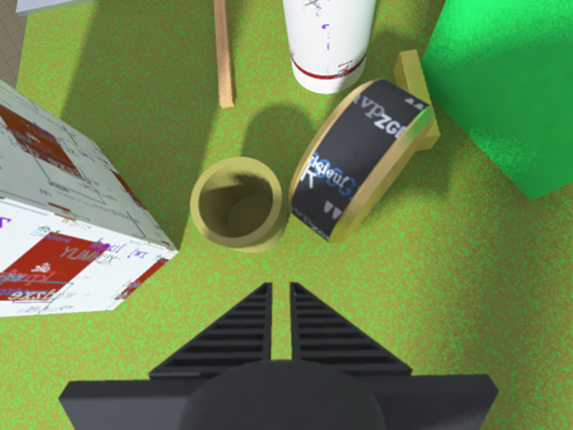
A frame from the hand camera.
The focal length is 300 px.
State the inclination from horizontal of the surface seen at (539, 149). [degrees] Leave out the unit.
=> 90
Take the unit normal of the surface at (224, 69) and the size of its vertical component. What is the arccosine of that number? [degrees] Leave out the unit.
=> 1
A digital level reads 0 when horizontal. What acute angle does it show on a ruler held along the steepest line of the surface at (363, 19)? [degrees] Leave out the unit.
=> 90
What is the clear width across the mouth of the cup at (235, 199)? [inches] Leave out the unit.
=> 1.6
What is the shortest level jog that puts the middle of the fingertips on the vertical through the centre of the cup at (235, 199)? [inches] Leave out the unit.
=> 2.0
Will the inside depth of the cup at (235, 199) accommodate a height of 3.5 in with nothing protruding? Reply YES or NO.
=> NO
